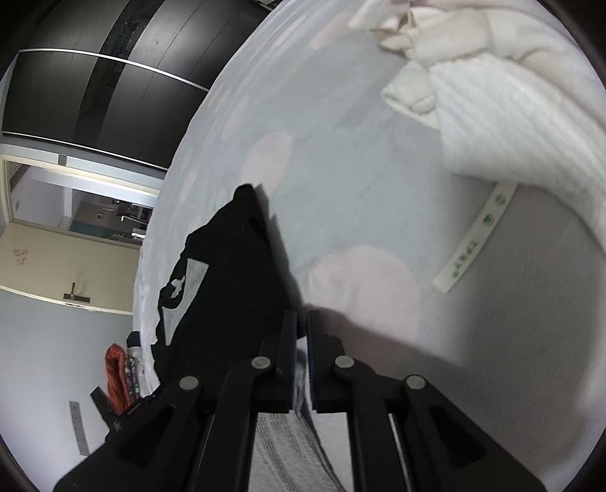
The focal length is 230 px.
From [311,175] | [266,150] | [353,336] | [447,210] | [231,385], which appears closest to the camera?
[231,385]

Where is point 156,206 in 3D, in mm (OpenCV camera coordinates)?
(-505, -173, 690)

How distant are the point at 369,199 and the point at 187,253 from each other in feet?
0.780

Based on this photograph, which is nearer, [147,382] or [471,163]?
[471,163]

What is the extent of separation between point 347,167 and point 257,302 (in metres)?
0.108

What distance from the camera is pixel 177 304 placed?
11.51 inches

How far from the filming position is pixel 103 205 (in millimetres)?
3253

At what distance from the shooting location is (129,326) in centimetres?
157.5

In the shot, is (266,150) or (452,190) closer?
(452,190)

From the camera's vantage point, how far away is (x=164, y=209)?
536 millimetres

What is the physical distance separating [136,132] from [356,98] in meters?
1.779

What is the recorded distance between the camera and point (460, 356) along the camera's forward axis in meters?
0.070

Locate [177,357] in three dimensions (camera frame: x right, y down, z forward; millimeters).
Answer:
(-164, 135, 256)

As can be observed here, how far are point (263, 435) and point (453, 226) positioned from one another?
18.3cm

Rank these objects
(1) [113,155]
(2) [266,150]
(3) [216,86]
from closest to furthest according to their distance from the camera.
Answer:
(2) [266,150] → (3) [216,86] → (1) [113,155]

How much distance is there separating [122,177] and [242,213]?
1.836 meters

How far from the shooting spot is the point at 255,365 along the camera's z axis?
7.5 centimetres

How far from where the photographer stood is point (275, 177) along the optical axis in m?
0.179

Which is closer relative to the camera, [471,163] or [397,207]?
[471,163]

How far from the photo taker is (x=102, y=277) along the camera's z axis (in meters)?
1.595

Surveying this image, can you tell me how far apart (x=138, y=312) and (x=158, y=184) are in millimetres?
1285

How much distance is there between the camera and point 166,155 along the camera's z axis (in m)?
1.437

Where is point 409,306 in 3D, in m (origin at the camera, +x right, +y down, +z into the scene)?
(0.048, 0.022, 0.092)
